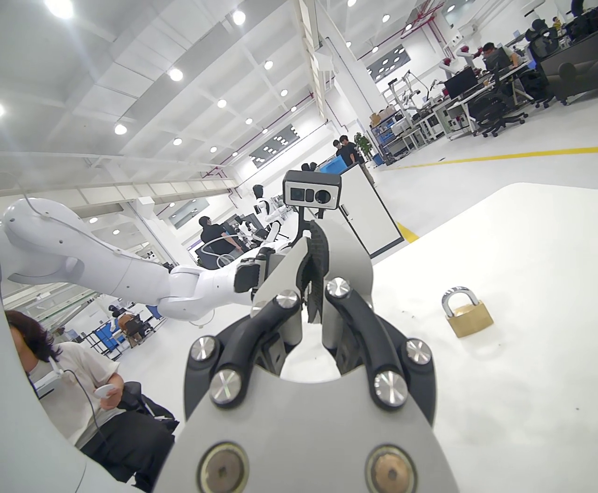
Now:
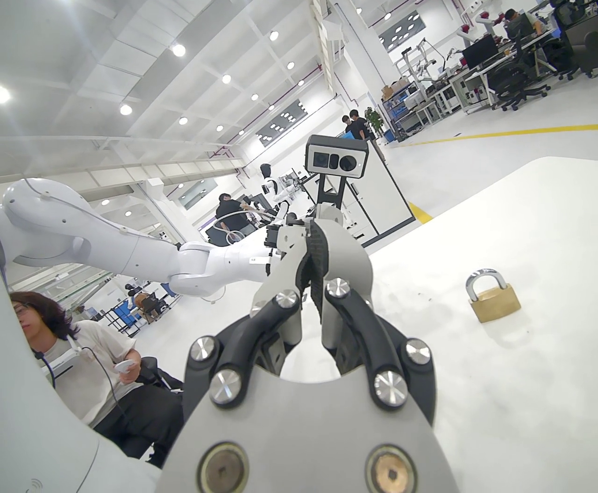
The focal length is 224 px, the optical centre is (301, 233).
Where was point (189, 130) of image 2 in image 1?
[183, 151]
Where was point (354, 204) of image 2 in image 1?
[344, 225]
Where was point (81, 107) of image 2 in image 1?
[76, 125]
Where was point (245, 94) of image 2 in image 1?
[240, 118]
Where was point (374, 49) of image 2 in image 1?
[362, 80]
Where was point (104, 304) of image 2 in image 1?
[85, 326]
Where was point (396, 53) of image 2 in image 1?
[383, 84]
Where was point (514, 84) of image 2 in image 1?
[493, 112]
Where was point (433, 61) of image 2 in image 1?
[418, 91]
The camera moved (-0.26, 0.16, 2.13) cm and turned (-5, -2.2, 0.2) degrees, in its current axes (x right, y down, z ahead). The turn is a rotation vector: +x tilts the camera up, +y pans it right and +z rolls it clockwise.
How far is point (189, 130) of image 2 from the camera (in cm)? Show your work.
Same point in image 1: (183, 151)
Lens distortion: small
With the camera's turn undone = (183, 151) rotated by (5, 2.2, -0.2) degrees = (189, 130)
Parallax in x = 189 − 189 = 0 px, too small to triangulate
Depth ≈ 556.2 cm
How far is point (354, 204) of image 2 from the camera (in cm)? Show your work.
Same point in image 1: (344, 225)
Lens distortion: small
With the camera's turn undone = (344, 225) rotated by (5, 2.2, -0.2) degrees = (353, 205)
Parallax in x = 353 − 354 = -1 px, too small to triangulate
Depth ≈ 219.6 cm
